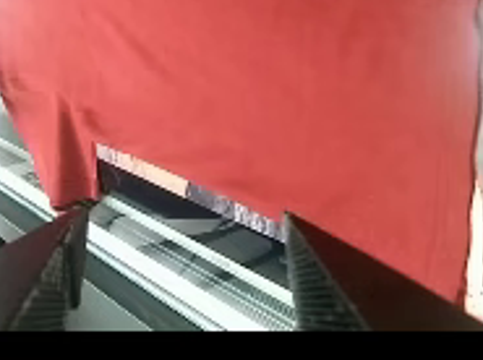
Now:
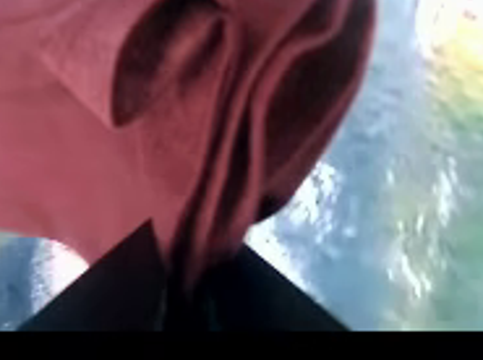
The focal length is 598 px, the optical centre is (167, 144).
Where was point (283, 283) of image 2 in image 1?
on the gripper
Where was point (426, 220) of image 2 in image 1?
out of view
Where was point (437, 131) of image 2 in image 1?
out of view
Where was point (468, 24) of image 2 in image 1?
out of view
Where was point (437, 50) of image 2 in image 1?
out of view
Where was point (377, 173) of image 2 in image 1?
out of view
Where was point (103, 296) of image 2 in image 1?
on the gripper
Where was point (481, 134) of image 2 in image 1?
out of view
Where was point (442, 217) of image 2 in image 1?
out of view
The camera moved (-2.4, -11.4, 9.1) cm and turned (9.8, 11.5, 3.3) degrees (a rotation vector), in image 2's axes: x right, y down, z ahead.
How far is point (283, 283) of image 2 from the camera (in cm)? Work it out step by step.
Same point in image 1: it moves with the camera, so can't triangulate
Depth by eye ≈ 11.6 cm
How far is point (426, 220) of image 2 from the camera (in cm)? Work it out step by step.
Same point in image 1: out of view, so can't triangulate
Depth by eye ≈ 25.6 cm
